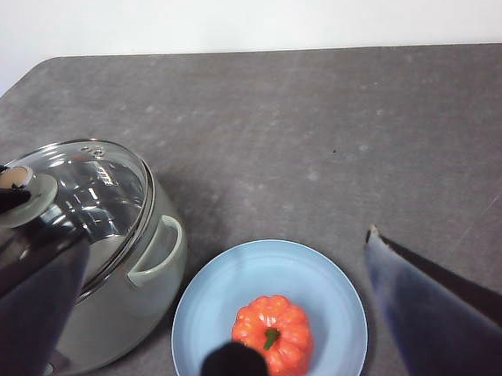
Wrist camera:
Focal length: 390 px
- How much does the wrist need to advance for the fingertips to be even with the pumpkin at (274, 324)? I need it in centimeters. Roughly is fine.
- approx. 18 centimetres
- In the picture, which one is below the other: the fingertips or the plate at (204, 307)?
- the plate at (204, 307)
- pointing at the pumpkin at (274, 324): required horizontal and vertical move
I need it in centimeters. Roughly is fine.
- right 4 centimetres and down 20 centimetres
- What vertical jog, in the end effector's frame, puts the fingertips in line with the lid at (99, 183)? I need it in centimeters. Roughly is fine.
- down 14 centimetres
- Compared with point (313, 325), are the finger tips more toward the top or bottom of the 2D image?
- top
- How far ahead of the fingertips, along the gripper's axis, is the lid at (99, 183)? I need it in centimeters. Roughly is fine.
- approx. 35 centimetres
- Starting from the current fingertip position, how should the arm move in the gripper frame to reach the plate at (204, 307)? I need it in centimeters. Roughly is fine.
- left 3 centimetres, down 24 centimetres and forward 25 centimetres
